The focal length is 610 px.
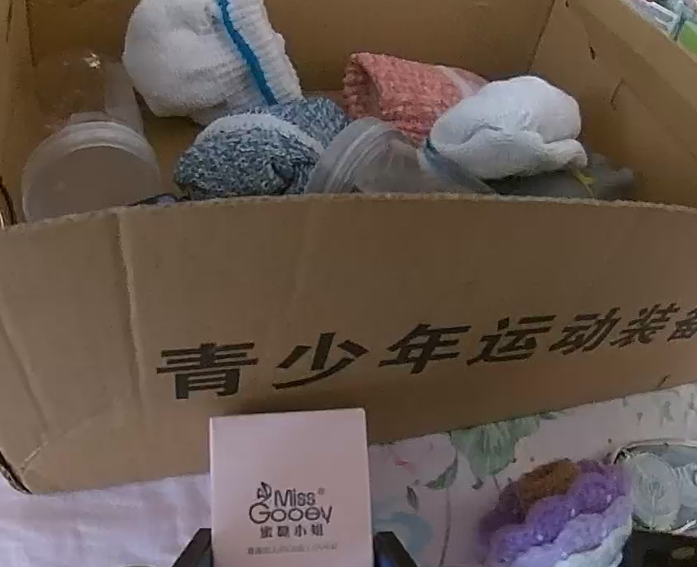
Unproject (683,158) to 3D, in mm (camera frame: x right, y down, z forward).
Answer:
(156, -65, 251)

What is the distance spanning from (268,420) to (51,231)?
0.073 metres

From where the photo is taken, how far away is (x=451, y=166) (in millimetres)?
226

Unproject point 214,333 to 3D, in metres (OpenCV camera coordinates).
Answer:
(-0.028, 0.010, 0.127)

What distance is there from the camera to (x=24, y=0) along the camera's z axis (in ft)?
0.766

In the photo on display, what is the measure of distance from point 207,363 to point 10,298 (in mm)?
49

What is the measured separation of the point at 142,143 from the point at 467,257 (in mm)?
134

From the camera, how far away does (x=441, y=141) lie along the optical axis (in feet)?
0.740

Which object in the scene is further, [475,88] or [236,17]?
[475,88]

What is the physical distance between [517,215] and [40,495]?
15.3cm

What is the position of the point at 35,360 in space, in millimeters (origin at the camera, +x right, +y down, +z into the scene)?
(-65, 14, 115)

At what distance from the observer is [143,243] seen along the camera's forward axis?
0.332 feet

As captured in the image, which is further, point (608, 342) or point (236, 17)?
point (236, 17)

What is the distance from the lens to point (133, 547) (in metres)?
0.155

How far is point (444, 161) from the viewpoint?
8.93 inches

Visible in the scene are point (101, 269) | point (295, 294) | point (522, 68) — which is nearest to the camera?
point (101, 269)

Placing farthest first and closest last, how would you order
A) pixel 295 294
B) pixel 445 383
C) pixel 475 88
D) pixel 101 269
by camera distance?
pixel 475 88 → pixel 445 383 → pixel 295 294 → pixel 101 269

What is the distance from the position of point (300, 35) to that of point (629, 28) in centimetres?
16.9

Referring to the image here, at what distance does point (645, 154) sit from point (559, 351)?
154 mm

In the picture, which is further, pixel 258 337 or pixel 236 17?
pixel 236 17

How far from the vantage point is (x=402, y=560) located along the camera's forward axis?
0.370 ft

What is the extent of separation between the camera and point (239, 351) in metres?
0.134

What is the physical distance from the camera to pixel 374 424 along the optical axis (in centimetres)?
18.1
